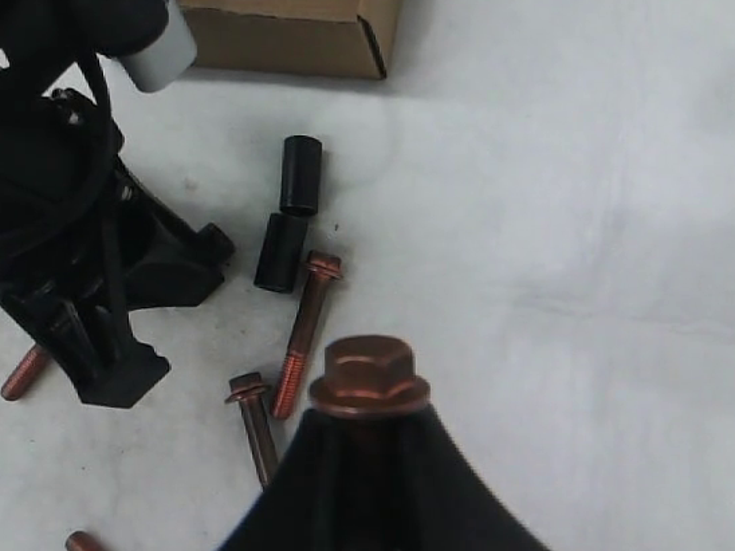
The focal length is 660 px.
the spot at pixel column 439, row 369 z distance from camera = 28.3cm.
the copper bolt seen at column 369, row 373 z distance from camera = 10.1cm.
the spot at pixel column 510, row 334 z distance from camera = 28.1cm.
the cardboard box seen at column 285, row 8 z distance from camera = 27.5cm.
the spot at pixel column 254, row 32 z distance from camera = 28.9cm.
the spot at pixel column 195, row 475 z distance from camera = 29.4cm.
